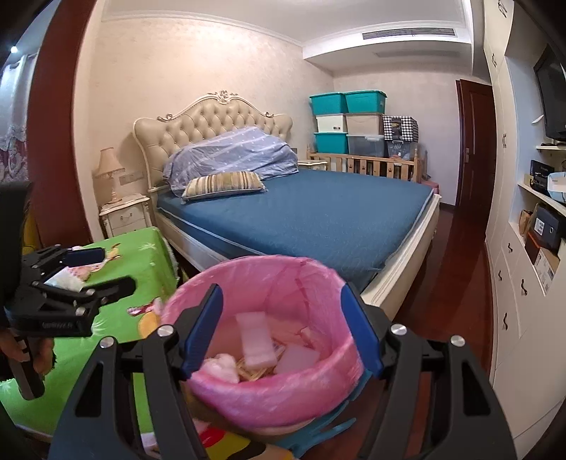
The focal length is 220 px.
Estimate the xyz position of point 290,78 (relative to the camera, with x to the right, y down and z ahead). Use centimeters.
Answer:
(12.9, -240.6, 276.7)

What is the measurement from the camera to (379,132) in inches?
99.81

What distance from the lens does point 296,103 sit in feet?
9.75

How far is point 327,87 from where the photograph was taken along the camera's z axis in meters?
3.40

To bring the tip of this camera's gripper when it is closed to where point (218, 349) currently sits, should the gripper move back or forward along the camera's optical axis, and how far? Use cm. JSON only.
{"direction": "forward", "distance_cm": 17.0}

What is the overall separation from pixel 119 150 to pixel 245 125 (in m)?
1.46

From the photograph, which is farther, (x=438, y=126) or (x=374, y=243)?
(x=438, y=126)

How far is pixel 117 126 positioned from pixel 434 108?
4220 mm

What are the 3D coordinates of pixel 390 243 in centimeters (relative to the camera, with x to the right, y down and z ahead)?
(38.9, 3.7, 72.5)

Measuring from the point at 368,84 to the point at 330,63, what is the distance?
0.78 m

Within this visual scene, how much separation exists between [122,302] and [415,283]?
165.5 centimetres

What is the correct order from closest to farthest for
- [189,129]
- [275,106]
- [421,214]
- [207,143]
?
[421,214] < [207,143] < [189,129] < [275,106]

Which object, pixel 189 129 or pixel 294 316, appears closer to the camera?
pixel 294 316

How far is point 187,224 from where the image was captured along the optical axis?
128.8cm

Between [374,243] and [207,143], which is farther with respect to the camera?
[207,143]

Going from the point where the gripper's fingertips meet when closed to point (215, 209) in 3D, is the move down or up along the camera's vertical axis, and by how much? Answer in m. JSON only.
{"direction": "up", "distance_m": 0.165}

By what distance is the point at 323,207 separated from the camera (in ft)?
3.48

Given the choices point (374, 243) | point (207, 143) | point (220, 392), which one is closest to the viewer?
point (220, 392)

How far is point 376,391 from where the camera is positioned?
0.65 meters

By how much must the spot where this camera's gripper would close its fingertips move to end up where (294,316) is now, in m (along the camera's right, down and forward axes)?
(0.020, 0.108, 0.231)

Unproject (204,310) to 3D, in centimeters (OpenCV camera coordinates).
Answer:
(-3.6, 3.6, 9.1)

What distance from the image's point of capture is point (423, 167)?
8.921 feet

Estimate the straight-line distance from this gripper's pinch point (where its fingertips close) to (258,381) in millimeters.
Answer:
88

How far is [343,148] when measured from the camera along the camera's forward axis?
3.01m

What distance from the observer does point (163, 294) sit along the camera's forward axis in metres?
0.34

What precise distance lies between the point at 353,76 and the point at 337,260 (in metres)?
4.12

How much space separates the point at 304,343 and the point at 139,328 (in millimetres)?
267
